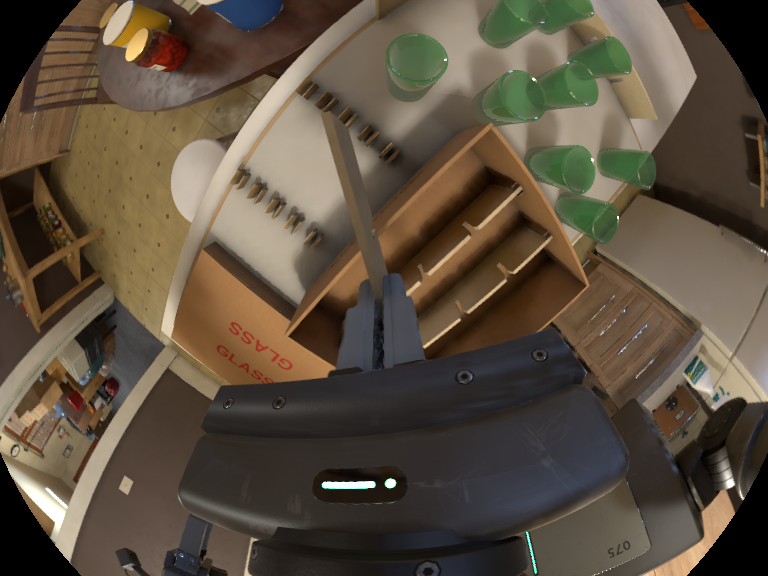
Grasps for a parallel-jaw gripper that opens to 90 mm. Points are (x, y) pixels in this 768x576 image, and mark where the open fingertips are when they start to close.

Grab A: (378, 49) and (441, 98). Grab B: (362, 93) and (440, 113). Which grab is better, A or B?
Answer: A

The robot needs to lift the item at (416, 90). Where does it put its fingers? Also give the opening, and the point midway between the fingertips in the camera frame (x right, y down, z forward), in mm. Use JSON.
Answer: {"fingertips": [[374, 60], [450, 83]], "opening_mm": 72, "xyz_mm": [26, -193, 163]}

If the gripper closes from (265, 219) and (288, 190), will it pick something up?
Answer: Yes

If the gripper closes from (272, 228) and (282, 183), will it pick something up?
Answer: Yes

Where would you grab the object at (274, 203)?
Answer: [[267, 221], [289, 191]]

